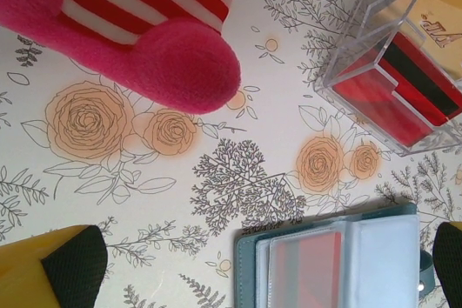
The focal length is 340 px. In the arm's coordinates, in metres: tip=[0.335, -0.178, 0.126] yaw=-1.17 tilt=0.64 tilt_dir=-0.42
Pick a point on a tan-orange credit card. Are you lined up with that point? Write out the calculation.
Tan-orange credit card: pixel (455, 23)
Spot straight below the gripper: (173, 172)
Gap right in the image ≈ 0.170 m
Gap up in the image ≈ 0.088 m
Image right, in the arm's axes = (cos(yaw), sin(yaw)) = (cos(-1.17), sin(-1.17)) = (0.390, -0.921)
Image up, in the arm's axes = (-sin(yaw), cos(yaw)) = (0.921, 0.390)
Move = gap right * image right + gap up * image up = 0.170 * (0.390, -0.921) + 0.088 * (0.921, 0.390) = (0.147, -0.122) m
Target = tip + move = (0.335, -0.178) + (0.147, -0.122) = (0.482, -0.300) m
Distance to move = sqrt(0.147^2 + (-0.122)^2) = 0.191 m
Lined up (within 0.02 m)? 0.191 >= 0.02, so no
